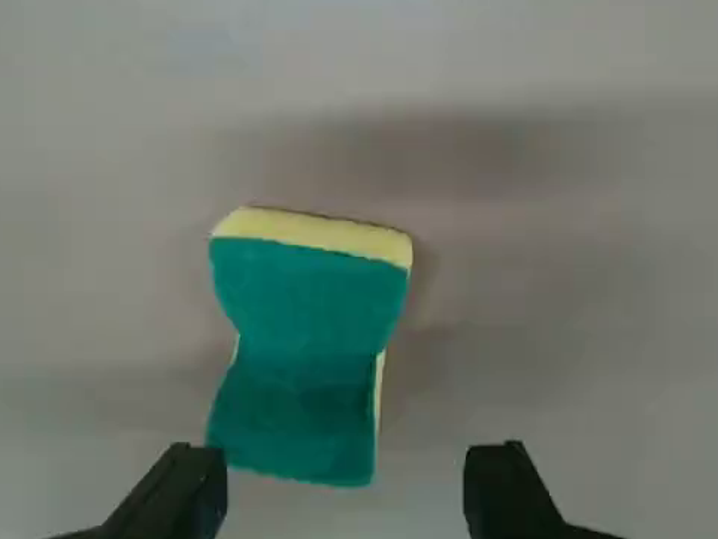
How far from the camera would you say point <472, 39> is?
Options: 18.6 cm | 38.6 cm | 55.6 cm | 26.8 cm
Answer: 18.6 cm
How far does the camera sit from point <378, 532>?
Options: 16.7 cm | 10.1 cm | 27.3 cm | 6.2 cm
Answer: 27.3 cm
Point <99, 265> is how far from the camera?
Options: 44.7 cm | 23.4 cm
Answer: 23.4 cm
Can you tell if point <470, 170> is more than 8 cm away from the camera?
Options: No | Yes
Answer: Yes
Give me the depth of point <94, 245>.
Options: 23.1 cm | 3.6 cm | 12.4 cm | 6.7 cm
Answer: 23.1 cm
